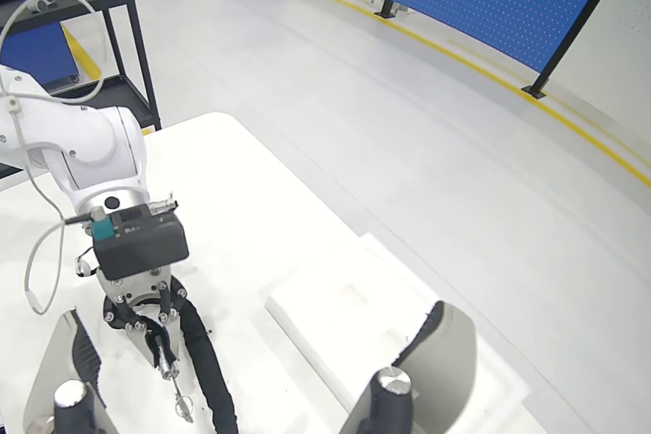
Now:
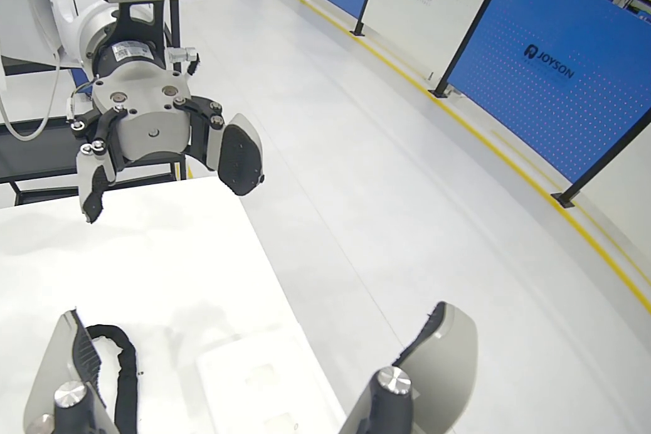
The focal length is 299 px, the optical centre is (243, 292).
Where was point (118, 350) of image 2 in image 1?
[171, 316]
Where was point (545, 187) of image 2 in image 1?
[514, 83]
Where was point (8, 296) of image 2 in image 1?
[23, 289]
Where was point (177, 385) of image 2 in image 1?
[254, 333]
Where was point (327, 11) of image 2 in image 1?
out of view
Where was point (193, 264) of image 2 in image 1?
[222, 206]
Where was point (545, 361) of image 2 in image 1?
[563, 247]
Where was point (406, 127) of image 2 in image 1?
[364, 53]
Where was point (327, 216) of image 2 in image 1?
[315, 156]
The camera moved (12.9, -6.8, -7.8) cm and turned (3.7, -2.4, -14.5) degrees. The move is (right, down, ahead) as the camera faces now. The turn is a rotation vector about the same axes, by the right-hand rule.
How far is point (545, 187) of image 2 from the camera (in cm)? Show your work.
Match in image 1: (514, 83)
Lens distortion: too large to triangulate
Depth by eye ≈ 201.9 cm
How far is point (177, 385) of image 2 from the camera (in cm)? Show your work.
Match in image 1: (254, 333)
Lens distortion: small
With the camera's turn undone = (254, 333) rotated by (-3.7, 2.4, 14.5) degrees = (253, 356)
Disparity in x = 253 − 177 = 76 px
Pixels from centre = 253 − 243 = 10 px
Depth = (focal length × move right − pixels from centre × move ahead) / disparity = (299 × 12.9 − 10 × (-7.8)) / 76 = (3857.1 − (-78)) / 76 = 3935.1 / 76 = 51.8 cm
